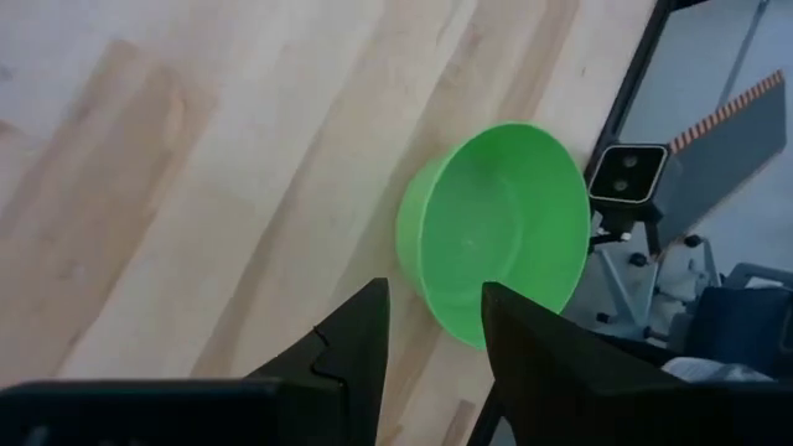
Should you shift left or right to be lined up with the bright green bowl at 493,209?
Right
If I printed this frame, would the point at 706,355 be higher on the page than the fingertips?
No
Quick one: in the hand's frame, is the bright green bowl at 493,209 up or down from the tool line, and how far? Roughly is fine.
Down: 0.03 metres
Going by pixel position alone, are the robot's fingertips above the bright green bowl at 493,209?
No
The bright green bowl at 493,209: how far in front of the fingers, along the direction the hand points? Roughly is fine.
0.17 metres
